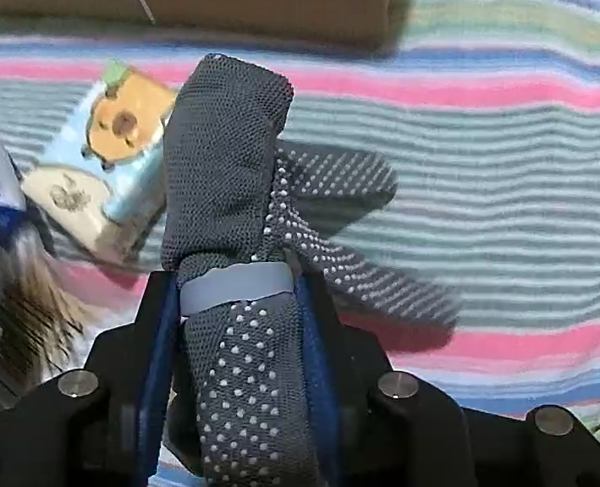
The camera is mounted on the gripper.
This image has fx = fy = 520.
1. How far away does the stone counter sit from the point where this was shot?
not in the image
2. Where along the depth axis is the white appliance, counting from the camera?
not in frame
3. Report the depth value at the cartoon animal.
17.0 centimetres
